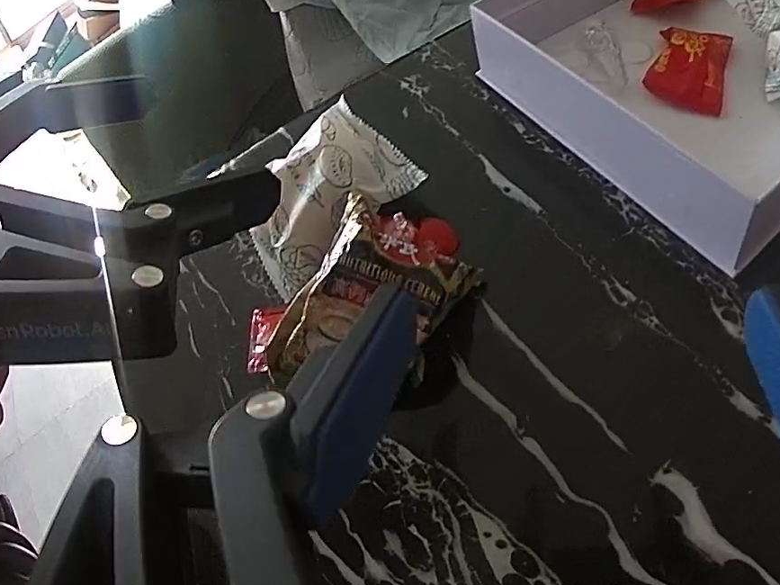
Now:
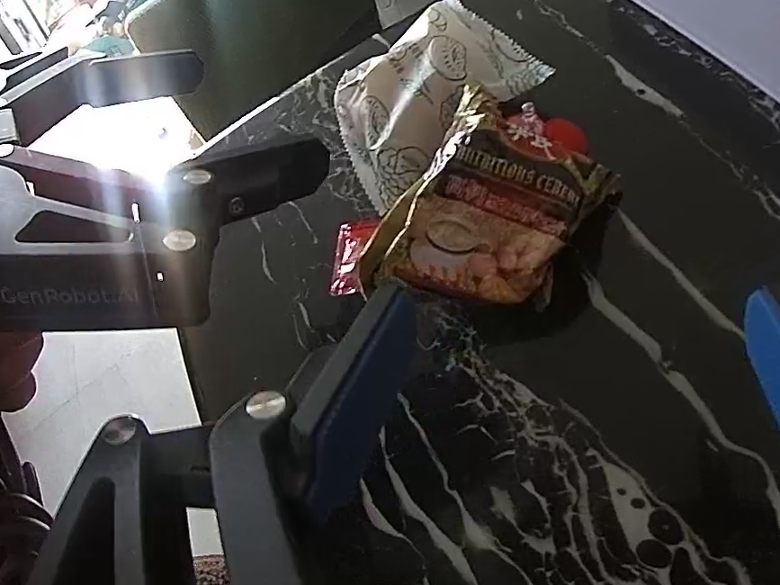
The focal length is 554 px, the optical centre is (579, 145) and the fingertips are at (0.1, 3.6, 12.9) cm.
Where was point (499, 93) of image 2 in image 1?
[380, 197]
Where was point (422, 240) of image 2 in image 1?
[315, 332]
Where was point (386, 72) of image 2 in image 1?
[285, 177]
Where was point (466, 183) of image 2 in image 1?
[348, 284]
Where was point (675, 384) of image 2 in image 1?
[528, 448]
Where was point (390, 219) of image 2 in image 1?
[290, 312]
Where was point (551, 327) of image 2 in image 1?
[426, 400]
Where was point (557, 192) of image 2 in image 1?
[421, 292]
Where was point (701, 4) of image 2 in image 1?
[559, 108]
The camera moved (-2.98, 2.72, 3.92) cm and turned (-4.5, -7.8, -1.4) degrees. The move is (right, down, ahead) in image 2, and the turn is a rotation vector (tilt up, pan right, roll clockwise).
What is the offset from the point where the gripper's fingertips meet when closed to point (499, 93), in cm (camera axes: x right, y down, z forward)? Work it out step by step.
Same point in image 1: (380, 197)
Lens distortion: too large to triangulate
Estimated depth ≈ 25.7 cm
Right of the camera = (x − centre x) × depth / focal length = (499 − 579) × 25.7 / 554 = -3.7 cm
Down from the camera = (y − centre y) × depth / focal length = (93 − 145) × 25.7 / 554 = -2.4 cm
Offset = (right, down, depth) − fingertips = (-3.7, -2.4, 25.7) − (0.1, 3.6, 12.9) = (-3.8, -6.0, 12.8) cm
Between the fingers? no
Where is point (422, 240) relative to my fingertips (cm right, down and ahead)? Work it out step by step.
Same point in image 1: (315, 332)
Lens distortion: too large to triangulate
Estimated depth ≈ 19.2 cm
Right of the camera ≈ -5.7 cm
Down from the camera ≈ 3.4 cm
Offset = (right, down, depth) − fingertips = (-5.7, 3.4, 19.2) − (0.1, 3.6, 12.9) = (-5.8, -0.2, 6.3) cm
Between the fingers? no
